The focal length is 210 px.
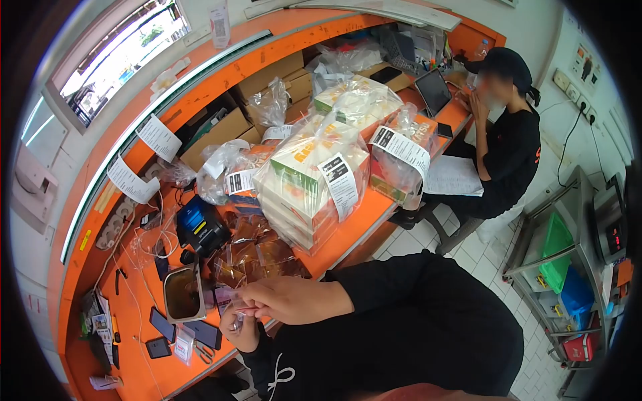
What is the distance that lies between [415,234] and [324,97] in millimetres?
1148

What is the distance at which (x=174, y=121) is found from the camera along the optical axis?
0.325 meters

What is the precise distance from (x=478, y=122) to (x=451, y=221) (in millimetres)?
915

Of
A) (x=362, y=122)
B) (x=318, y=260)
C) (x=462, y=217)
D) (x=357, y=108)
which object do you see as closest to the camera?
(x=357, y=108)

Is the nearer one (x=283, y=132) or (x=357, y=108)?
(x=357, y=108)

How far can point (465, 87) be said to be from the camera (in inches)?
29.87

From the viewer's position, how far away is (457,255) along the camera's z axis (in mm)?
1198

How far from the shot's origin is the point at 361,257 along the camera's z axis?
118.0 centimetres

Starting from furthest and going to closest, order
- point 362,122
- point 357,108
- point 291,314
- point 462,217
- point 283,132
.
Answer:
point 462,217, point 283,132, point 362,122, point 357,108, point 291,314

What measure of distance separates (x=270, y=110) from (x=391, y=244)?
3.540ft

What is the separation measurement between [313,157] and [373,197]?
255 mm

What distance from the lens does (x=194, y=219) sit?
0.541m

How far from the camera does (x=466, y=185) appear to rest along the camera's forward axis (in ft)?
2.246

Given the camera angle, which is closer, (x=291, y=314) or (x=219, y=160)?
(x=291, y=314)

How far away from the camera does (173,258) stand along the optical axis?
1.890 ft

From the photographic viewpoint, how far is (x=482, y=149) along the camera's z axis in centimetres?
57.3

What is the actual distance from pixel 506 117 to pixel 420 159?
54.7 centimetres

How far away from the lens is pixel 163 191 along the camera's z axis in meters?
0.697

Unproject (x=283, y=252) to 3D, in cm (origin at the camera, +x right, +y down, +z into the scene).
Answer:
(-11.1, 11.1, 54.1)

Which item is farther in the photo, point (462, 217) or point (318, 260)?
point (462, 217)

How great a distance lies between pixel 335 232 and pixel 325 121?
11.45 inches

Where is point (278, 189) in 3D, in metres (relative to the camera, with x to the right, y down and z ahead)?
(-0.092, -0.042, 0.403)

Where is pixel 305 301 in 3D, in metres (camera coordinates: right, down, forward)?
(-0.024, 0.111, 0.236)
